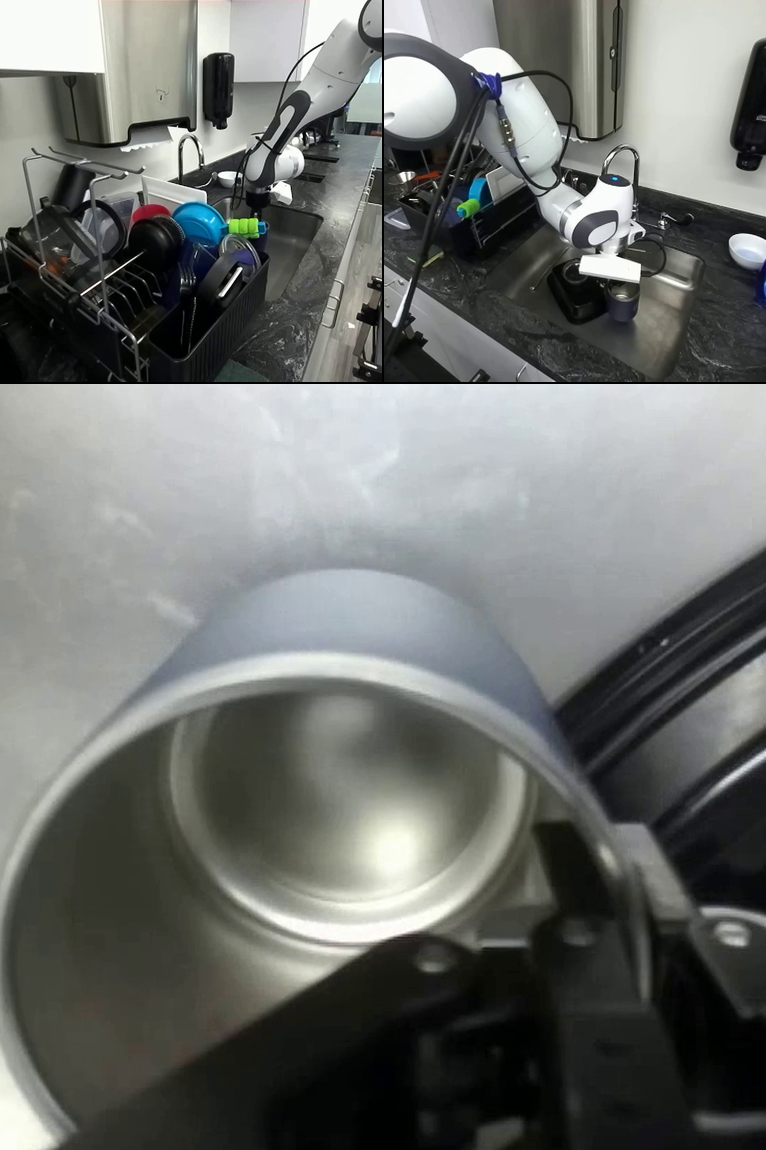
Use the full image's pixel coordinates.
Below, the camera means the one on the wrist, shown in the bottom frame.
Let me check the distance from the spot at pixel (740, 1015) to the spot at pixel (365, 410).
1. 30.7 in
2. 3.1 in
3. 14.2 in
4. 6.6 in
4.
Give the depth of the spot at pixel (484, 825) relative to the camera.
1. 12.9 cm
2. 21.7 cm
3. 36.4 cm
2.
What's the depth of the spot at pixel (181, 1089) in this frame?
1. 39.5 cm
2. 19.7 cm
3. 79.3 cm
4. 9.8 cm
4.
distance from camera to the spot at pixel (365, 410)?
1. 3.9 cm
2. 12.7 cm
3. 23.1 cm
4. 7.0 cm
3.
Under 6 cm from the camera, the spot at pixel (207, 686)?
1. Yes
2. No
2.
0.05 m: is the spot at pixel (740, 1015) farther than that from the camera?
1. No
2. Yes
2.
